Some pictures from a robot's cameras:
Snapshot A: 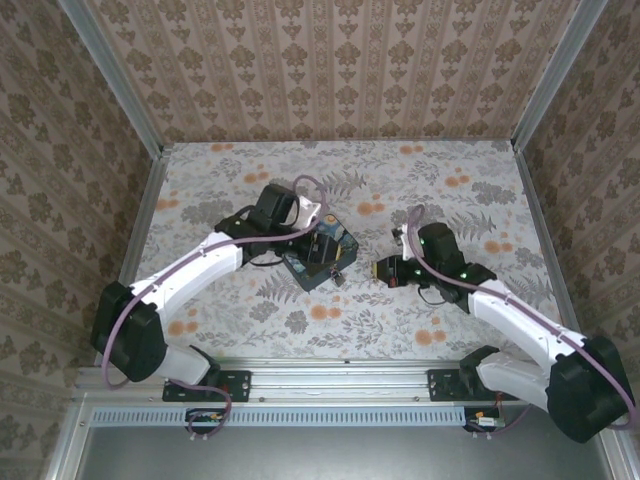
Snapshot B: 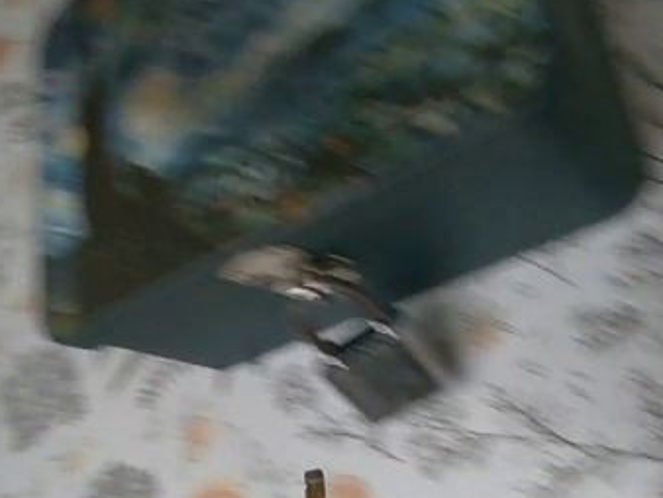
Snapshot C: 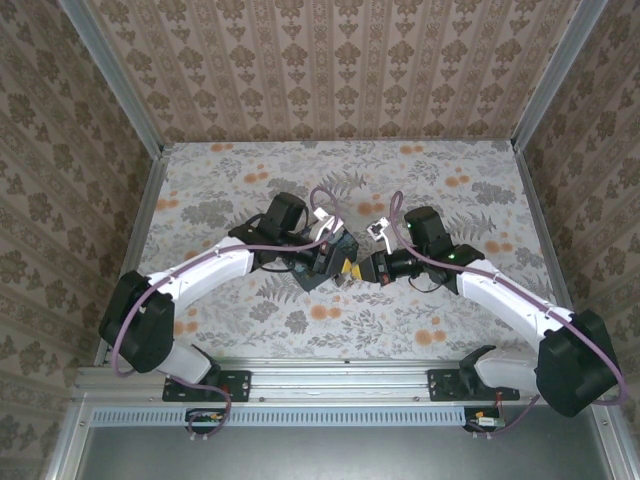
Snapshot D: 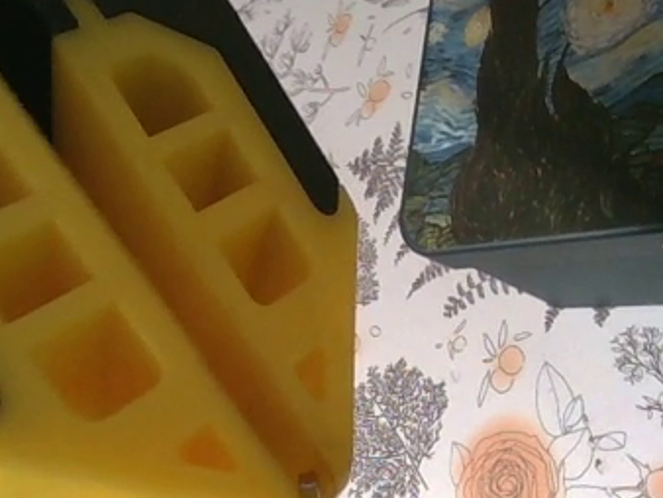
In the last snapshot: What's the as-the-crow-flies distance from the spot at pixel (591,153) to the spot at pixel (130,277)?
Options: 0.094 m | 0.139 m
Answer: 0.139 m
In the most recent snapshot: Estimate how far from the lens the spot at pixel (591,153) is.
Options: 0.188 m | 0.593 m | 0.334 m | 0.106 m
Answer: 0.188 m
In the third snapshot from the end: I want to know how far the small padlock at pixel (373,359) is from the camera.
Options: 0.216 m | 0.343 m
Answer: 0.216 m
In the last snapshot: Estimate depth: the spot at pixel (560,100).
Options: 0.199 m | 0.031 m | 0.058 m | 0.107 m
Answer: 0.199 m
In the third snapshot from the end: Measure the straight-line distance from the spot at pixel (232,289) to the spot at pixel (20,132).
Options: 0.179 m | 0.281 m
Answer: 0.281 m
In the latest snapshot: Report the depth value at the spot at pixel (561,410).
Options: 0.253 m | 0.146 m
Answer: 0.253 m
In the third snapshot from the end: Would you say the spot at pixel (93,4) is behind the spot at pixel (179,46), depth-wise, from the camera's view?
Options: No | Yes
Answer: Yes
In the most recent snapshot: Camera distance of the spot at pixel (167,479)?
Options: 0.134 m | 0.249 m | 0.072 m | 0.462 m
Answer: 0.072 m
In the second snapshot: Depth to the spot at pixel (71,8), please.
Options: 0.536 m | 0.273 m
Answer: 0.273 m
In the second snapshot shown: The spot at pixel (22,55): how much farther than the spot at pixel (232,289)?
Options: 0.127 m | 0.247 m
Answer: 0.247 m
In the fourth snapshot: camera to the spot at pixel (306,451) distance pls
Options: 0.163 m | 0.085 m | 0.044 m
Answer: 0.085 m
